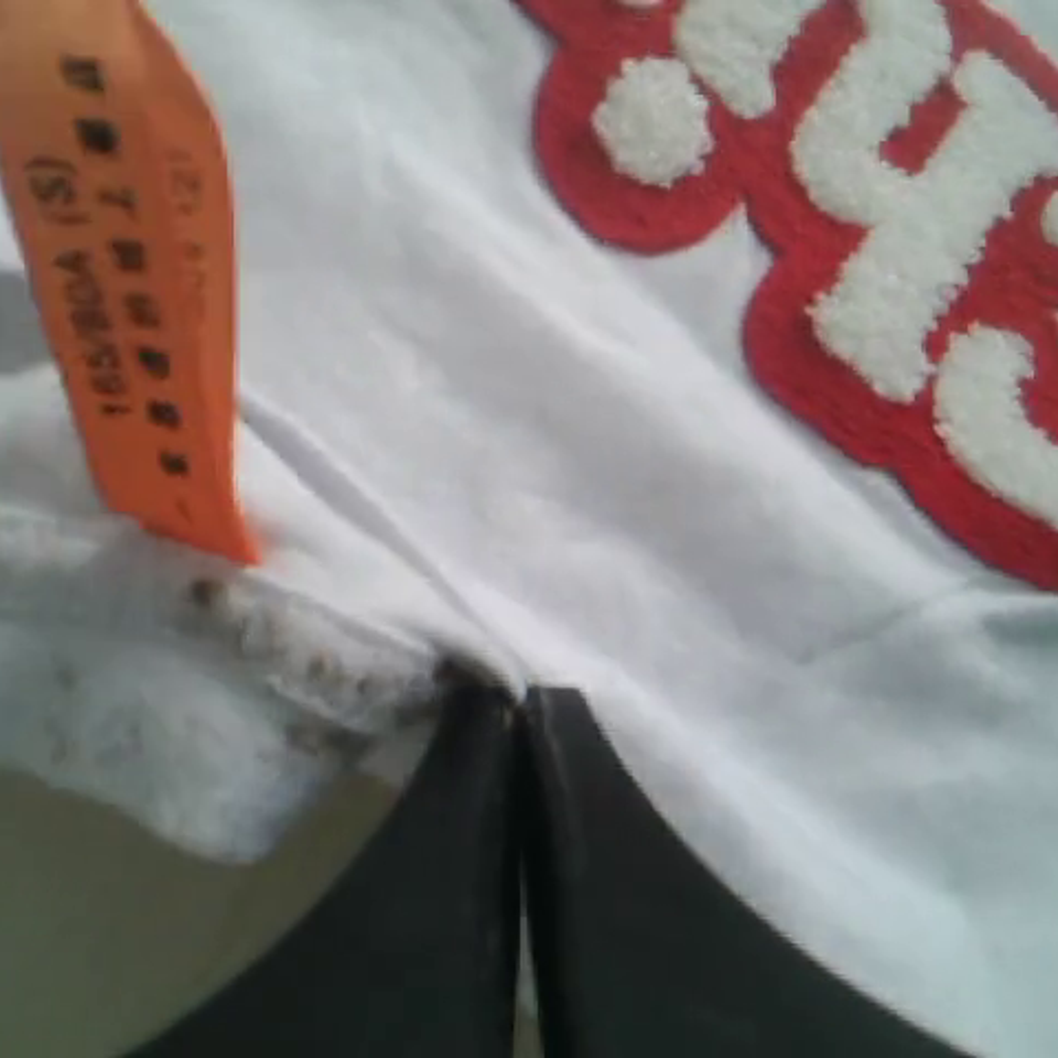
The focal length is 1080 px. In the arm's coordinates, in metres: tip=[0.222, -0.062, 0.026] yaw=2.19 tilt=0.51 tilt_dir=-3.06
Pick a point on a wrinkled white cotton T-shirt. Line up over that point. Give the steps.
Wrinkled white cotton T-shirt: pixel (521, 461)
Where the gripper would land: (442, 718)
Error right in the image ~ 0.013 m
Error up in the image ~ 0.037 m
Image right, in the arm's axes = (cos(yaw), sin(yaw)) = (cos(2.19), sin(2.19)) = (-0.580, 0.814)
Image up, in the arm's axes = (-sin(yaw), cos(yaw)) = (-0.814, -0.580)
Move = error right * image right + error up * image up = 0.013 * (-0.580, 0.814) + 0.037 * (-0.814, -0.580) = (-0.038, -0.011) m
Target = tip + move = (0.222, -0.062) + (-0.038, -0.011) = (0.184, -0.073) m
Length of the move = sqrt((-0.038)**2 + (-0.011)**2) = 0.040 m
Lined up already (within 0.02 m)? 0.040 >= 0.02, so no
